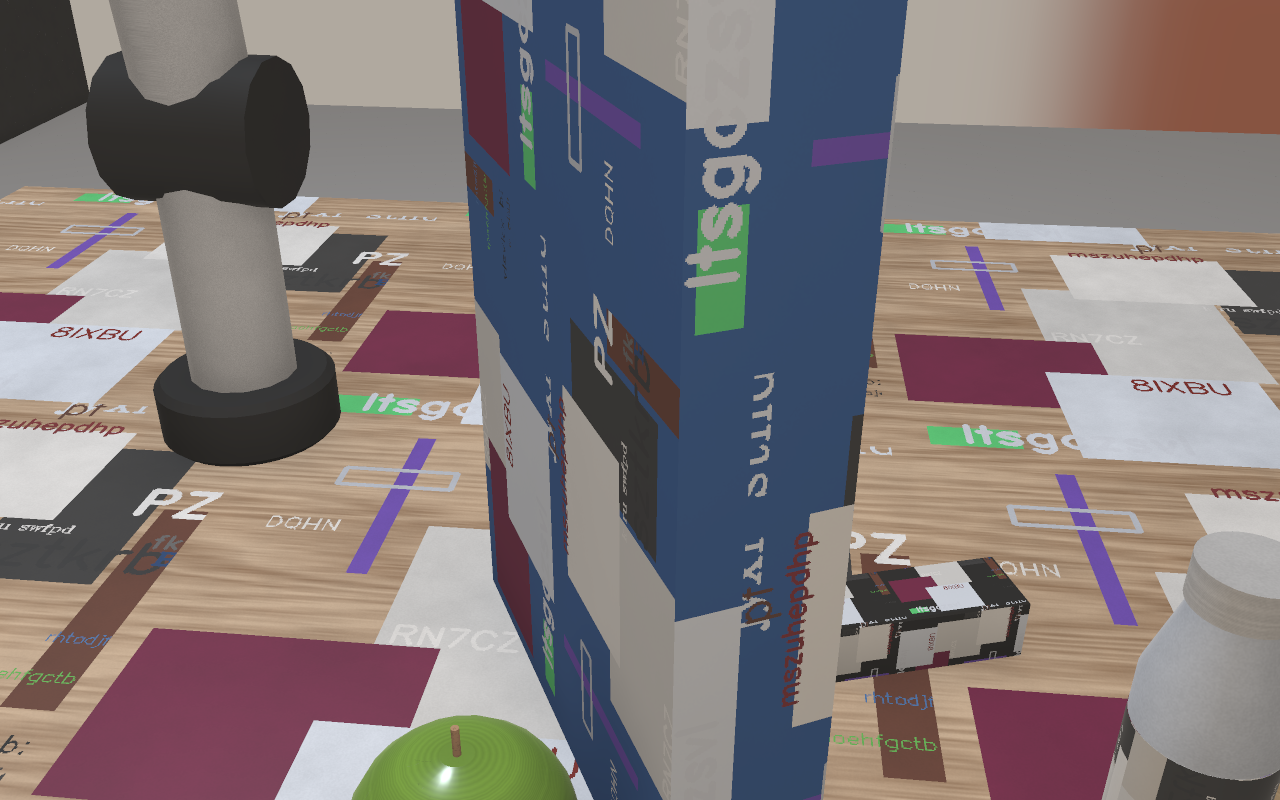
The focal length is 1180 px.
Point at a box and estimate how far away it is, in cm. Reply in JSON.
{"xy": [929, 618], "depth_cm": 46.2}
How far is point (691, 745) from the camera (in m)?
0.32
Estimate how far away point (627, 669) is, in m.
0.34
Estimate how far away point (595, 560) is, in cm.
35.8
